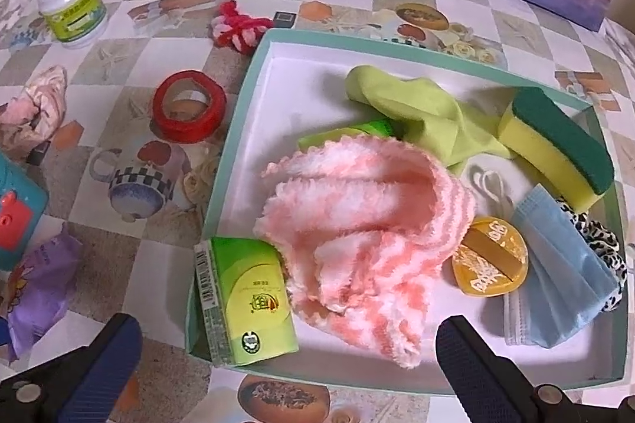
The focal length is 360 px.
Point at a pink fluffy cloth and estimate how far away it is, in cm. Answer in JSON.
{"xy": [366, 217], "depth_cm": 18.5}
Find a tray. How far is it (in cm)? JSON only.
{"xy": [294, 87], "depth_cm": 26.1}
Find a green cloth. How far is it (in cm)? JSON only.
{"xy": [451, 129], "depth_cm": 18.6}
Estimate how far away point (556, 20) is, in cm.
30.4
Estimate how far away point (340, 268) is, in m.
0.177
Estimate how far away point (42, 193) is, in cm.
23.1
